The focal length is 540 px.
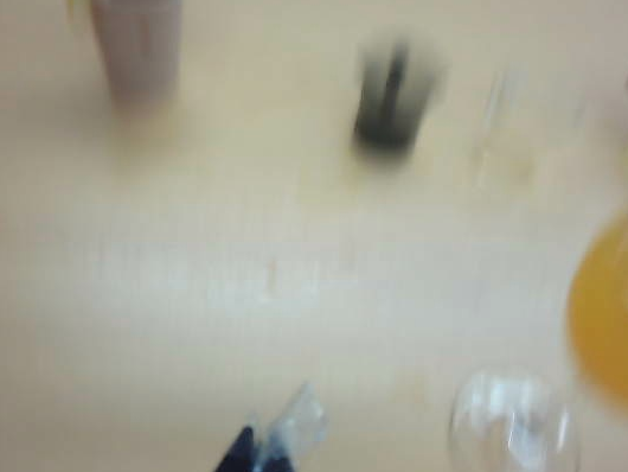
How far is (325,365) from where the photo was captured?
320mm

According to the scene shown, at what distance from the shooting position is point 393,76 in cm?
41.5

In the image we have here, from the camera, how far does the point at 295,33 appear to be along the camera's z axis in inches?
19.99

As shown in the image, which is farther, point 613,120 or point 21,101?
point 613,120

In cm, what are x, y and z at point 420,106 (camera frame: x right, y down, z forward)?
(7.5, -9.2, 38.3)

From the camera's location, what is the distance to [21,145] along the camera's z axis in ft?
1.272

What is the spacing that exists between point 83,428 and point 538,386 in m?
0.261

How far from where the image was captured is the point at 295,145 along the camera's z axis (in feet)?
1.392

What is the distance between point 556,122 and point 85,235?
40.0 centimetres

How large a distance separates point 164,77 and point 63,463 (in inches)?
10.74

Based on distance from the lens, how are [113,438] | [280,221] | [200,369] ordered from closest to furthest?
[113,438]
[200,369]
[280,221]

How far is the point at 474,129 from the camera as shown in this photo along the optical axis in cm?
46.3

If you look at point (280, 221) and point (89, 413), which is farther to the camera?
point (280, 221)

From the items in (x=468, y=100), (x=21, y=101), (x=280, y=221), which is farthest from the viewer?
(x=468, y=100)

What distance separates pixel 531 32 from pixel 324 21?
8.61 inches

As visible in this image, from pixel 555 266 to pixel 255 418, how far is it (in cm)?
23.7

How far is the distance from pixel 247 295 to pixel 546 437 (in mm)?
194

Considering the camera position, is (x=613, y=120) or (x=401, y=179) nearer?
(x=401, y=179)

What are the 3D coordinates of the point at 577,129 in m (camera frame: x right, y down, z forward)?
(0.234, -0.094, 0.480)

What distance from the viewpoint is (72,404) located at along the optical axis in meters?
0.289

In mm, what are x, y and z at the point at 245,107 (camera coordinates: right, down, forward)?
(-56, -106, 441)

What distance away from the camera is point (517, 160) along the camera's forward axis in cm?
44.7

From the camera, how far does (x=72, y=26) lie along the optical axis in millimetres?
469
